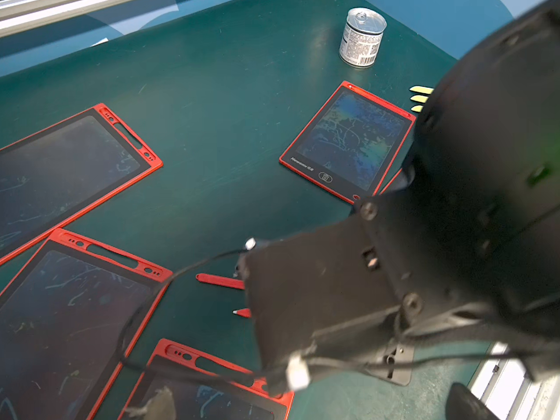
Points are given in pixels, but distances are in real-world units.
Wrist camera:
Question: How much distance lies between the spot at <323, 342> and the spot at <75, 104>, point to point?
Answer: 496 mm

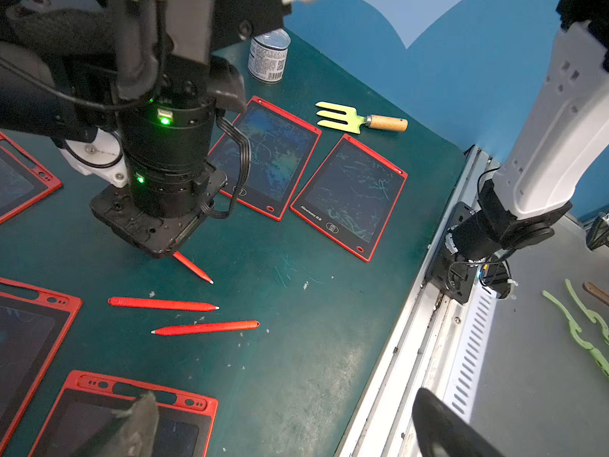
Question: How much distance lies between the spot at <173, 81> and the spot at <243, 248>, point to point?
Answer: 231 mm

